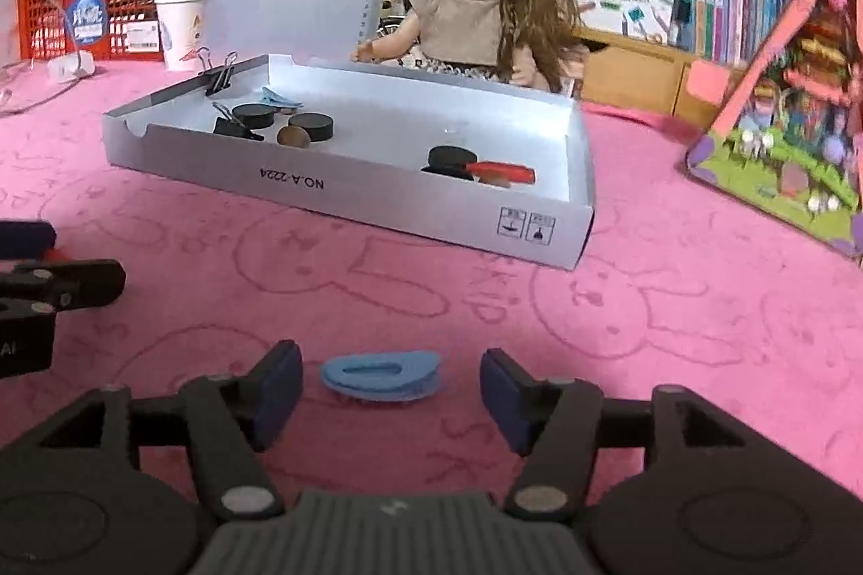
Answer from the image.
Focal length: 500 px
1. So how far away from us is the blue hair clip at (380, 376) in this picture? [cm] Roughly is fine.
~16 centimetres
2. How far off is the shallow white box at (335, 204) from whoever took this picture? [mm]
~261 millimetres
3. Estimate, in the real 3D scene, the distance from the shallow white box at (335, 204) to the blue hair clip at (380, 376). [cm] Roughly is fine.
~12 centimetres
